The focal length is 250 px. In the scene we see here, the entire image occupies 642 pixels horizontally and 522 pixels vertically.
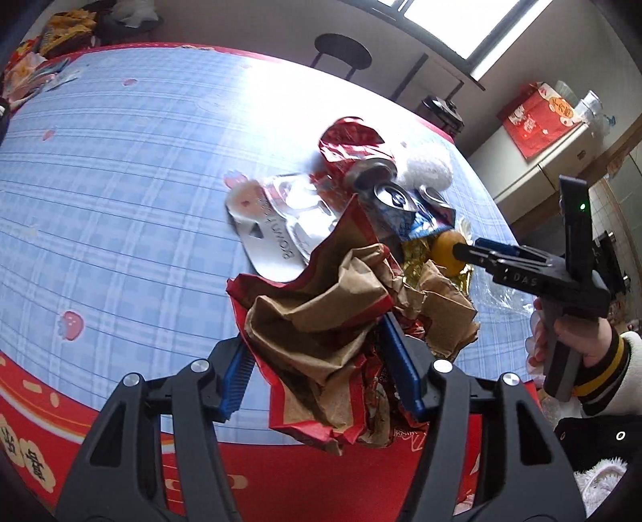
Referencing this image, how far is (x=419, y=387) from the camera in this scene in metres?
0.065

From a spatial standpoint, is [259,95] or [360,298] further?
[259,95]

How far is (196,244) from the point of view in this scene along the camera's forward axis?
0.188m

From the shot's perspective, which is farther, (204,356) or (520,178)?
(520,178)

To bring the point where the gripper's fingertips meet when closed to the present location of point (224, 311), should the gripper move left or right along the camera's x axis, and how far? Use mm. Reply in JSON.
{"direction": "left", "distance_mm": 74}

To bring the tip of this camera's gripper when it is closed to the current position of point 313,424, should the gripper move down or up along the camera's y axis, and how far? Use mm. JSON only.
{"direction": "down", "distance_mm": 26}

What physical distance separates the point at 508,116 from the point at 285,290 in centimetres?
199.8

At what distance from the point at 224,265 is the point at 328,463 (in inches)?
7.35

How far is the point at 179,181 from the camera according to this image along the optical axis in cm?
20.5

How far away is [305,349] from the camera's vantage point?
0.291 feet

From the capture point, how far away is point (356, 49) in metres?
0.708

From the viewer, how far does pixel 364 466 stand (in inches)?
6.16

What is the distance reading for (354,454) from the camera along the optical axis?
159 millimetres

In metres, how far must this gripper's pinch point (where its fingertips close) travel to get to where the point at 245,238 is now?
0.115

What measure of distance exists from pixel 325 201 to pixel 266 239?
0.264 ft

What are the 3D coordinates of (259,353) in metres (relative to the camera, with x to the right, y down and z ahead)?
(-0.024, 0.037, 0.088)

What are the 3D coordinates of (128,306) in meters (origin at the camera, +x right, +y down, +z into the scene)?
(-0.147, 0.037, 0.143)

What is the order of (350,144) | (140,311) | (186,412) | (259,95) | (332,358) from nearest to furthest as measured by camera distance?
(186,412)
(332,358)
(140,311)
(350,144)
(259,95)

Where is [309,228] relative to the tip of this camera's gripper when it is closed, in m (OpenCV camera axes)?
(-0.011, -0.062, 0.098)

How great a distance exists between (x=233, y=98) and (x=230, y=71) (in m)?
0.110

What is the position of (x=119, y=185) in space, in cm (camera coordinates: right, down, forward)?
(-19.8, -7.1, 17.4)

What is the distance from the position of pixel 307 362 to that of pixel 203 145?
256mm

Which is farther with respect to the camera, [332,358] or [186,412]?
[332,358]

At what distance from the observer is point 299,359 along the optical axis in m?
0.084

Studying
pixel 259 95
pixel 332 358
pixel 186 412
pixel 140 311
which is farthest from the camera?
pixel 259 95

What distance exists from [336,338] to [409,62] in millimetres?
1553

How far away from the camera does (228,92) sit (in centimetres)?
29.5
